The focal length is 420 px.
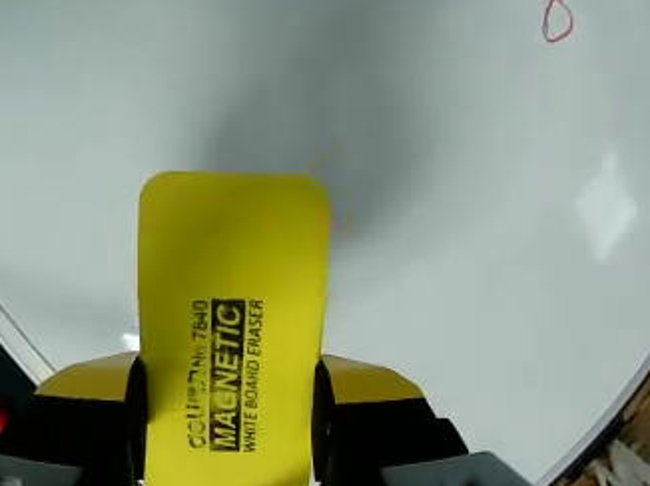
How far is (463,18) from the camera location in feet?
0.61

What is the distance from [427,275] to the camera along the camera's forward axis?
0.668 feet

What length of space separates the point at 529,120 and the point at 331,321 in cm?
14.6

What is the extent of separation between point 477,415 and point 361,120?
0.18m

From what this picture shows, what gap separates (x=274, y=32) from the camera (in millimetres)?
172

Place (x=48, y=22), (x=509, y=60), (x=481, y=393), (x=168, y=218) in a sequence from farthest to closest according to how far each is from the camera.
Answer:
(x=481, y=393), (x=509, y=60), (x=48, y=22), (x=168, y=218)

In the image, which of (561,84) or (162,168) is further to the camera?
(561,84)

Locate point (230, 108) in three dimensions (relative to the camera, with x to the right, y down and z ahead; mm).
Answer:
(-41, -59, 174)

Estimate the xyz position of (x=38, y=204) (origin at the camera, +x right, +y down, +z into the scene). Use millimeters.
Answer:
(-134, -15, 165)

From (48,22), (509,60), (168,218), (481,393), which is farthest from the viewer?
(481,393)

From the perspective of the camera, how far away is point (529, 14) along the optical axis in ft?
0.63

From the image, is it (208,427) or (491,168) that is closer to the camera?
(208,427)

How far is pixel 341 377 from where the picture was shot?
0.10 m

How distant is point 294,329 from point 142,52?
0.469 feet

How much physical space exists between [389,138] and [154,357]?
14.0 cm

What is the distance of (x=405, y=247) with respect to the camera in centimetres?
19.9

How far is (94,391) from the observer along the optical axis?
0.259 feet

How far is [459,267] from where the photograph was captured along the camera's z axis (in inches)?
8.12

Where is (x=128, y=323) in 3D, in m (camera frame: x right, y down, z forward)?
(-0.091, 0.041, 0.183)

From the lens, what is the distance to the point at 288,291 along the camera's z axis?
0.10 meters

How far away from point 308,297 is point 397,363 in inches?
4.88

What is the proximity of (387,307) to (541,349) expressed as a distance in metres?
0.11

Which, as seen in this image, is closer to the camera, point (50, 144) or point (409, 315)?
point (50, 144)
